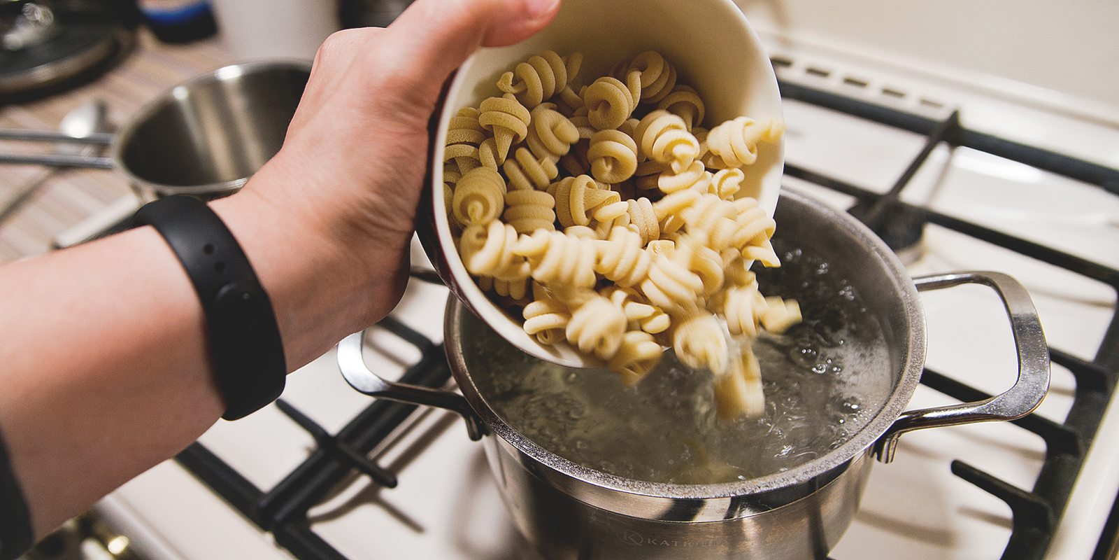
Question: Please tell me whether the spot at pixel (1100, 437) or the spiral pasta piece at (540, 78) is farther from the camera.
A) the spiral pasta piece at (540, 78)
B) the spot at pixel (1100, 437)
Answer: B

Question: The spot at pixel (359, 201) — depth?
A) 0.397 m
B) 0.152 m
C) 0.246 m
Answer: C

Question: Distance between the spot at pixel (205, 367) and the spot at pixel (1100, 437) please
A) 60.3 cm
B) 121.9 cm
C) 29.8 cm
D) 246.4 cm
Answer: C

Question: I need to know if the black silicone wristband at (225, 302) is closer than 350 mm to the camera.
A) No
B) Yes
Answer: B

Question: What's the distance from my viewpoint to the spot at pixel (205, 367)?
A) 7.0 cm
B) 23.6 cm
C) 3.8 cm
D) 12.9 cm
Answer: B

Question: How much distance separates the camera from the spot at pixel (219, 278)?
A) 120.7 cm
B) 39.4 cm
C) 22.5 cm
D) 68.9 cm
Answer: C

